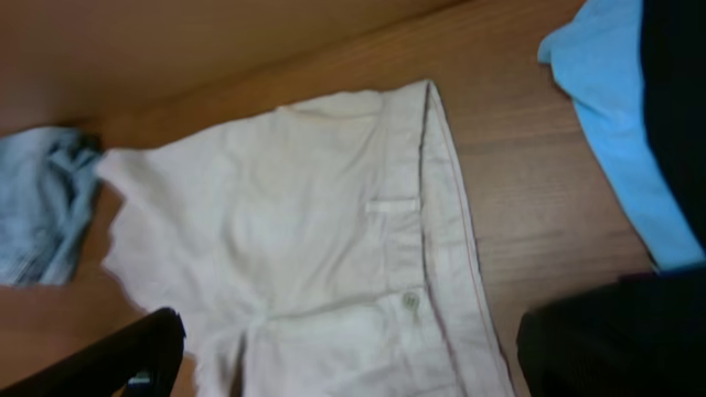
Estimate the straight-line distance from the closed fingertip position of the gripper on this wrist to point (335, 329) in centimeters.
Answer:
31.1

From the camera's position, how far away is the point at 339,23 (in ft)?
1.366

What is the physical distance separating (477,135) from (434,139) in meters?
0.043

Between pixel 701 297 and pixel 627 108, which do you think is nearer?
pixel 701 297

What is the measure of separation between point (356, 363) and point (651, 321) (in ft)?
0.837

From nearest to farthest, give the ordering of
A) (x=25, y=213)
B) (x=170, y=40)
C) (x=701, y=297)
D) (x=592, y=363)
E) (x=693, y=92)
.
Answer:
(x=592, y=363) → (x=701, y=297) → (x=693, y=92) → (x=170, y=40) → (x=25, y=213)

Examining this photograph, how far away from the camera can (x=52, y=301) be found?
608mm

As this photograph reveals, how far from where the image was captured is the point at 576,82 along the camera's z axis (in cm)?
31.4

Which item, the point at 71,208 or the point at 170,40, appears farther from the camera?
the point at 71,208

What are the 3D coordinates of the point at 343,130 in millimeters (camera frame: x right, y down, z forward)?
(-7, -78, 424)

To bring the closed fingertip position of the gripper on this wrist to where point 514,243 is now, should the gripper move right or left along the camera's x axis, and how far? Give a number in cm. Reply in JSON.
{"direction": "right", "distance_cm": 15.2}

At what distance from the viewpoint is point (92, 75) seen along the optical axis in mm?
491

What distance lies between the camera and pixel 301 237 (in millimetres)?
424

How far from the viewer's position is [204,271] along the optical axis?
0.476m

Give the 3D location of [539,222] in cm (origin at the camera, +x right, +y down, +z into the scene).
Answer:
(17.2, 2.3, 32.2)

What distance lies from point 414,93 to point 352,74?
0.296ft

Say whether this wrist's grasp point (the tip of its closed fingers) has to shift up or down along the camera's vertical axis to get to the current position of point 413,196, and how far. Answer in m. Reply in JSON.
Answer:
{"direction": "up", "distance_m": 0.035}

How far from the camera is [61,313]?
23.28 inches

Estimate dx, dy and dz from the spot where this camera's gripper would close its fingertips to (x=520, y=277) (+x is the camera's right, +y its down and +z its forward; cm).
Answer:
(15.4, 3.8, 22.6)

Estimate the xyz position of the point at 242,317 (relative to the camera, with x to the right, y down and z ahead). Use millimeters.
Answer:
(-132, 148, 440)

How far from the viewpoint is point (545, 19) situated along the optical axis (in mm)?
350

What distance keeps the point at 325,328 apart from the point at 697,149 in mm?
364

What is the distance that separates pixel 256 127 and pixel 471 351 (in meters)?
0.365

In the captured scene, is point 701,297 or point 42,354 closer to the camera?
point 701,297

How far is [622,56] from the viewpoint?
30.3cm

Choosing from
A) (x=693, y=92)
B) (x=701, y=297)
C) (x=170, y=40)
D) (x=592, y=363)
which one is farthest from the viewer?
(x=170, y=40)

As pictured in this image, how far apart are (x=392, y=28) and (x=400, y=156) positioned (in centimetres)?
16.0
